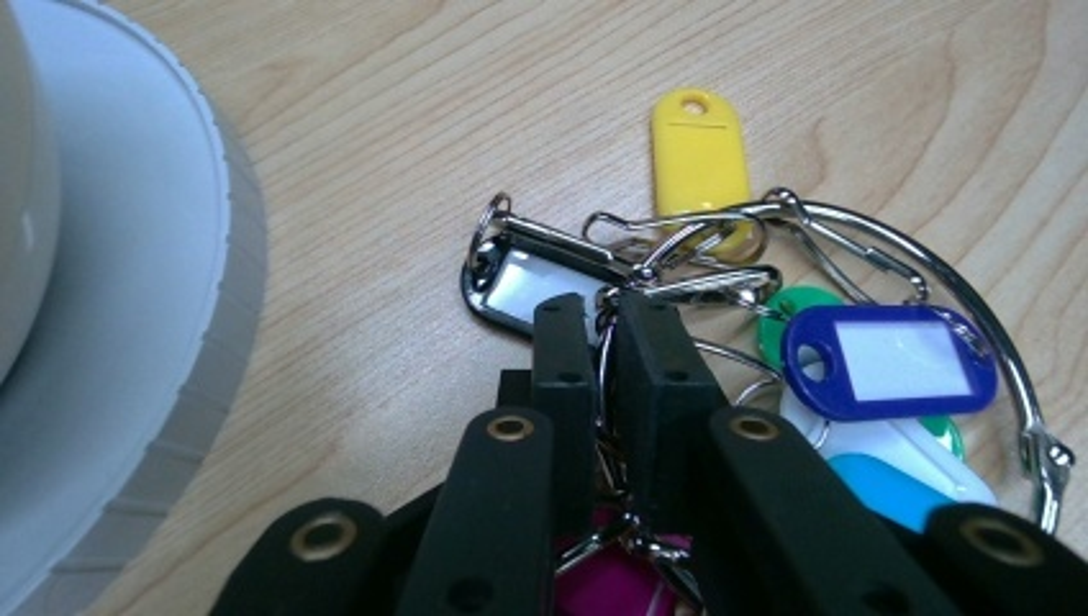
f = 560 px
In the displayed image, does the dark blue tag at pixel column 891, row 358 lie down or up relative to the yellow tag at pixel column 699, row 147?
(a) down
(b) up
Answer:
(a) down
To put the dark blue tag at pixel column 891, row 358 where the yellow tag at pixel column 699, row 147 is, should it go right or left in the photo?
(a) right
(b) left
Answer:
(b) left
In terms of the image's left and right, which way does the dark blue tag at pixel column 891, row 358 go to reach the black-framed tag at pixel column 519, row 283?
(a) left
(b) right
Answer:
(a) left
The black-framed tag at pixel column 519, row 283 stays put while the light blue tag at pixel column 899, row 483 is moved to it. Is that move closer to the camera or farther from the camera?
(a) farther
(b) closer
Answer:
(a) farther
Which way along the image's horizontal axis does the green tag at pixel column 786, row 316 need to go to meet the black-framed tag at pixel column 519, row 283? Pick left or right.
(a) left
(b) right
Answer:
(a) left
To head to the green tag at pixel column 786, row 316, should the yellow tag at pixel column 699, row 147 move down or up in the image?
(a) down
(b) up
Answer:
(a) down
